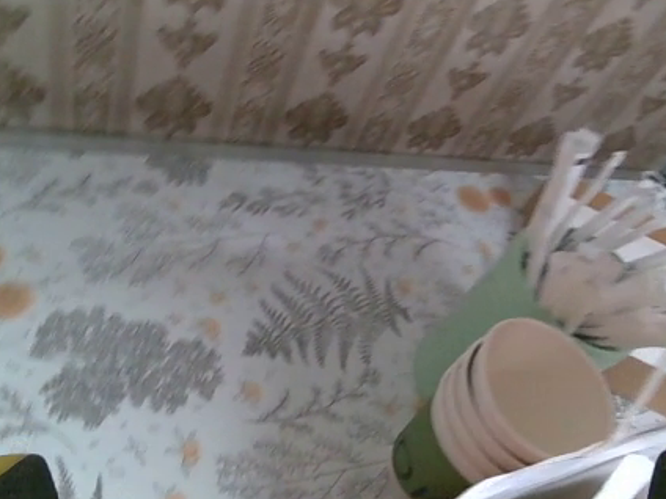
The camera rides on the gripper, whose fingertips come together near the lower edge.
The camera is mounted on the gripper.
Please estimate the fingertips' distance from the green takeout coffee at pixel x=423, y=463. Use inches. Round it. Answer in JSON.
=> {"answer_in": 13}
